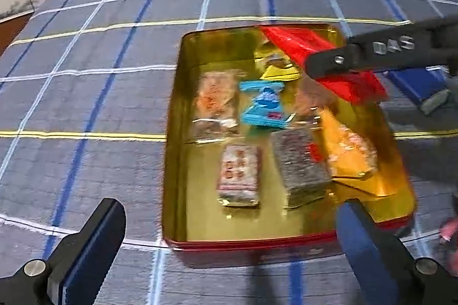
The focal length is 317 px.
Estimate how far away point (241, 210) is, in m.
0.248
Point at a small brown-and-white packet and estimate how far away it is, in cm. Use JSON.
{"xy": [240, 175], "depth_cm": 24.2}
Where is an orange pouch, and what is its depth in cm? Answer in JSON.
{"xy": [352, 149], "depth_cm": 23.6}
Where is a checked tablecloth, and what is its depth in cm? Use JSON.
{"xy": [70, 88], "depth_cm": 37.0}
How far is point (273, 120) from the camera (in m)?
0.294
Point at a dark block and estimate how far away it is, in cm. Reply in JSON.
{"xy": [300, 172], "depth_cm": 23.6}
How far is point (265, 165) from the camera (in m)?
0.275
